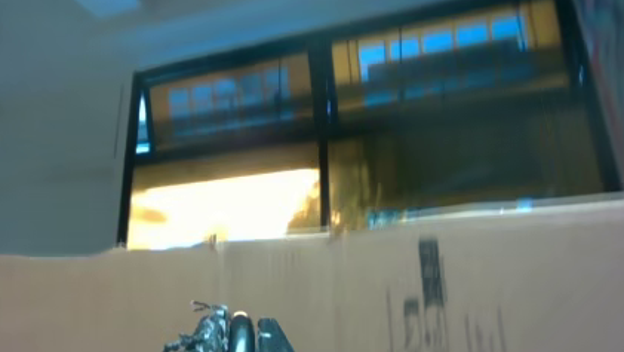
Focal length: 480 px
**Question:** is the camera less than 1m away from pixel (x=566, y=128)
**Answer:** No

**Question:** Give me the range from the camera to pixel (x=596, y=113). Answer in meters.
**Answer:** 2.086m

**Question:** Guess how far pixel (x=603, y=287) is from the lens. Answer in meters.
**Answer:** 0.442m

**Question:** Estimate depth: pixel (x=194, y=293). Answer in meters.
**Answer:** 0.563m

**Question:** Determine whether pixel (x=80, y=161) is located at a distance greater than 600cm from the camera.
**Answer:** No

